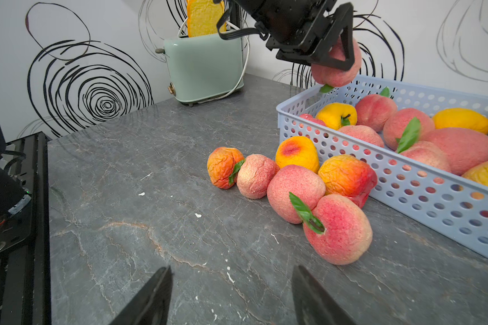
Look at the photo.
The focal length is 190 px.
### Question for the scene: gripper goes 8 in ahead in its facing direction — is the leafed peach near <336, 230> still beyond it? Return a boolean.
false

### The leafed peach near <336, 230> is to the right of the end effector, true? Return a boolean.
true

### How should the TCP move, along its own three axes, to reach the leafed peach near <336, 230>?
right: 4.2 in, down: 2.0 in and forward: 3.2 in

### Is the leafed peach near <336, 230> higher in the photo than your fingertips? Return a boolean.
true

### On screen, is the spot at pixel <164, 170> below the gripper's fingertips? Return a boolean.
false

